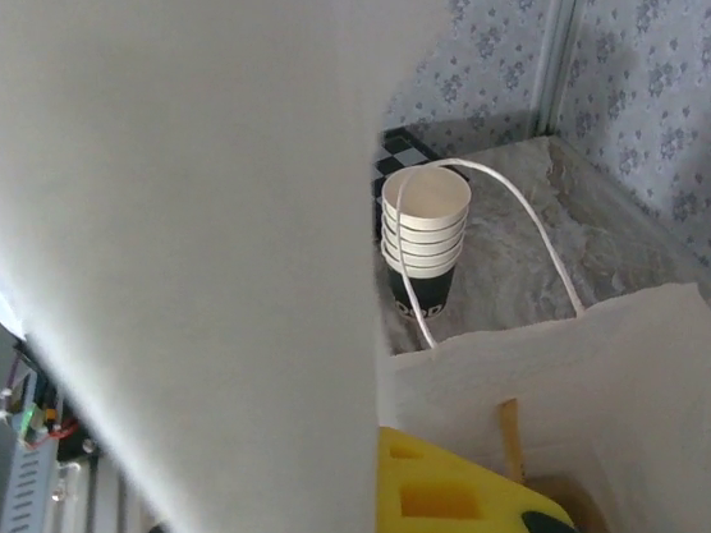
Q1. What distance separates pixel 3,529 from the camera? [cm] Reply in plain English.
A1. The z-distance from the camera to pixel 3,529 is 47.8 centimetres.

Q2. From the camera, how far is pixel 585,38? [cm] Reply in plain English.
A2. The depth of pixel 585,38 is 77.4 centimetres.

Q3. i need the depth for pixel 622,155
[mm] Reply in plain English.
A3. Looking through the camera, pixel 622,155 is about 765 millimetres away.

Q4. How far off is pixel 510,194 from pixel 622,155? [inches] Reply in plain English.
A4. Pixel 510,194 lies at a distance from pixel 622,155 of about 7.2 inches.

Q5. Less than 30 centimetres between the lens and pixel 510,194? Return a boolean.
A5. false

